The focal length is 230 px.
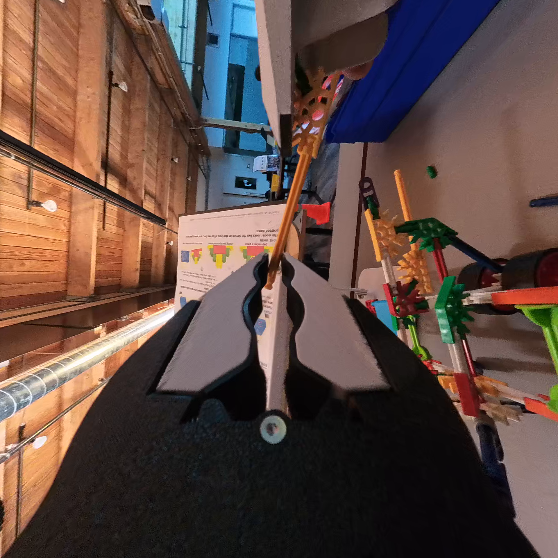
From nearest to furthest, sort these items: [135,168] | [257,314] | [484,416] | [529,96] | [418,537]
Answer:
[418,537] < [257,314] < [484,416] < [529,96] < [135,168]

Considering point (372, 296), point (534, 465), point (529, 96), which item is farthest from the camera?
point (372, 296)

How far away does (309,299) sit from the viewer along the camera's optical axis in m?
0.095

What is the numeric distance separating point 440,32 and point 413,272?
0.260 metres

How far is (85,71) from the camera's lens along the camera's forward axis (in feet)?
10.034

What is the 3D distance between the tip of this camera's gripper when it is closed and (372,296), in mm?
296

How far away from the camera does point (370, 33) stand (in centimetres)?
12.0

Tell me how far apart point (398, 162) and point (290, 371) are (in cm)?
40.1

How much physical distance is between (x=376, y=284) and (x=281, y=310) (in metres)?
0.185

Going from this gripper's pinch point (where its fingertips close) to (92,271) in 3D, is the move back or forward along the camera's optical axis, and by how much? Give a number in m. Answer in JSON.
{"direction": "forward", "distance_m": 3.001}

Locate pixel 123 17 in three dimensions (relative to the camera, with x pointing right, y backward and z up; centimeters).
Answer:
(-250.0, -376.8, 420.3)

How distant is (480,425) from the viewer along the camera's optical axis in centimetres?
13.1

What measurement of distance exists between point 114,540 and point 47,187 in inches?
155.47

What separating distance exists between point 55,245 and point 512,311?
4007mm

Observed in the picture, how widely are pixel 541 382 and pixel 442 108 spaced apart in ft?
0.991

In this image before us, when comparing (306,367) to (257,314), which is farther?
(257,314)

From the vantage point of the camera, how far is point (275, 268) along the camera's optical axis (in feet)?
0.458

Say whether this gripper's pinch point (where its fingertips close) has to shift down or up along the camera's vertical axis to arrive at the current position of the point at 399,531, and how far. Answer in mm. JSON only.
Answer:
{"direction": "down", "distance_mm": 57}

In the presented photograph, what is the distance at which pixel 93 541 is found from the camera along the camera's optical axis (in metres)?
0.037

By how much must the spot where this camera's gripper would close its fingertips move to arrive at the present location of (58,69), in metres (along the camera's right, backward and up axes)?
(-2.616, -2.630, 2.479)

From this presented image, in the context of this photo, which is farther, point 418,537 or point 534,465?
point 534,465

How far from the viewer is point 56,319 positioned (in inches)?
86.74

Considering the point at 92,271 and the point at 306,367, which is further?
the point at 92,271

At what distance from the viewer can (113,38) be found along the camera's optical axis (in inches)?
140.94

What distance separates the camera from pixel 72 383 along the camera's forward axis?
315.6 centimetres

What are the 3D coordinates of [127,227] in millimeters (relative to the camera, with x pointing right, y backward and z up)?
(-2816, -4341, 962)

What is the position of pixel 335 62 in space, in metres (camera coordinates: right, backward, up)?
(0.030, -0.125, 0.115)
